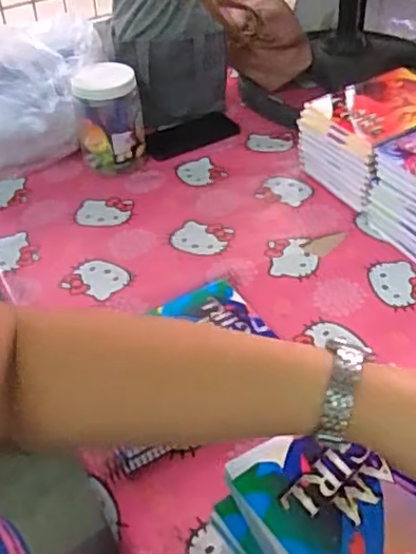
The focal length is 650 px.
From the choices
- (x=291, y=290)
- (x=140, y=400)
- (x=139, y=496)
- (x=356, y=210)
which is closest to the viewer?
(x=140, y=400)

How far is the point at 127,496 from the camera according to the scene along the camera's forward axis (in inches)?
24.85

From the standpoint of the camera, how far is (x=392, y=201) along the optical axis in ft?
2.775

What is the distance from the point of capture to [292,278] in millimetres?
831

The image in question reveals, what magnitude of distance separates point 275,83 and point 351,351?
890mm

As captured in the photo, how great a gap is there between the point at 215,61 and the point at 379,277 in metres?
0.483

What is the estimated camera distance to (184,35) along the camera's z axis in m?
1.033

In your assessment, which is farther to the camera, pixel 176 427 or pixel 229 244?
pixel 229 244

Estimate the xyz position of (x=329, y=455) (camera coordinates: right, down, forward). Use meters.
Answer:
(0.079, 0.112, 0.428)

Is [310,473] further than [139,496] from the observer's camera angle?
No

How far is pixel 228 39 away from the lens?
3.567 feet

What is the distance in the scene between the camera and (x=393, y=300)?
793 millimetres

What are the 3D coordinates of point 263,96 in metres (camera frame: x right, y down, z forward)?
(0.104, -0.339, 1.179)

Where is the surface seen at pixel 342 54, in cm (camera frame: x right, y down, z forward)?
(25.4, -41.9, 117.1)

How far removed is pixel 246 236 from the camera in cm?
89.2

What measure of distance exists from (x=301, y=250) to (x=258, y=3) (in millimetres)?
526

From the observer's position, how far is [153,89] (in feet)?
3.512

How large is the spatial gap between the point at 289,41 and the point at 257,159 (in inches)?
9.89

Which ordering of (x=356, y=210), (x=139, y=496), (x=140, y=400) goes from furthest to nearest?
(x=356, y=210)
(x=139, y=496)
(x=140, y=400)

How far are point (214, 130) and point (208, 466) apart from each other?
0.650m

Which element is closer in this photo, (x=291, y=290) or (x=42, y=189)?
(x=291, y=290)

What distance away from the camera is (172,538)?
0.596m

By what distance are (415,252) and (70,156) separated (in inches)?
21.94
